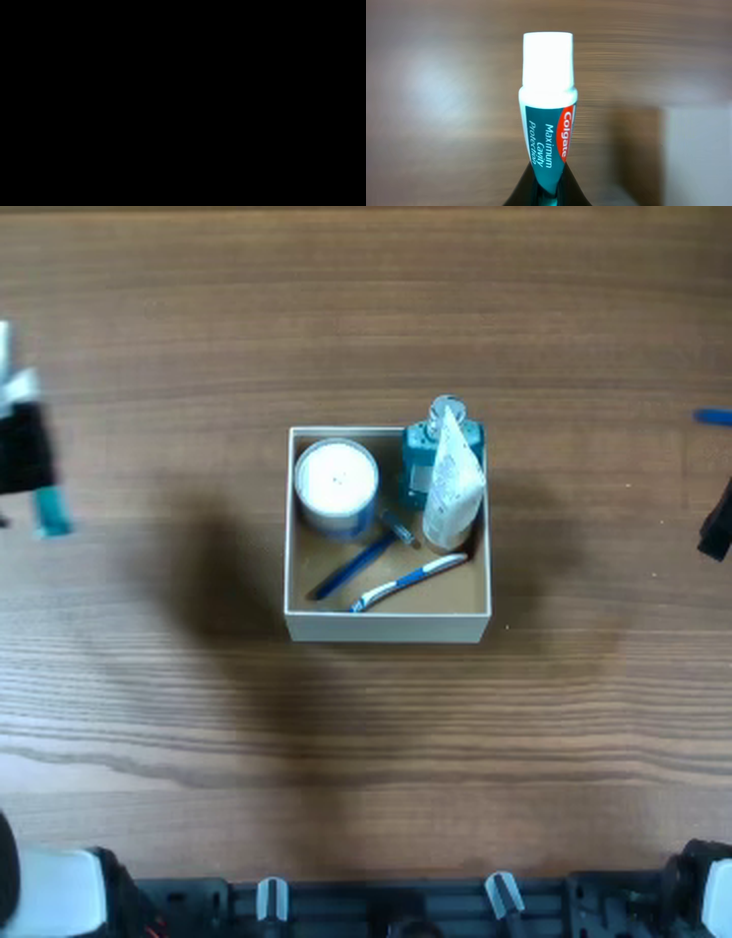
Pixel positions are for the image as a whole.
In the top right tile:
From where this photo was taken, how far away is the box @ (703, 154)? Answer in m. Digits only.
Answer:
0.28
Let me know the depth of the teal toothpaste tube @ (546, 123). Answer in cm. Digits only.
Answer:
6
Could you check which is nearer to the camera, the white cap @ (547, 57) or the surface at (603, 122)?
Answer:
white cap @ (547, 57)
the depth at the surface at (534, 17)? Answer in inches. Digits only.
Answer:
10
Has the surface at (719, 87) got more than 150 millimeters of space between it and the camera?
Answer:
yep
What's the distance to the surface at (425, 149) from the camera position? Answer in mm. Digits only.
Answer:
227
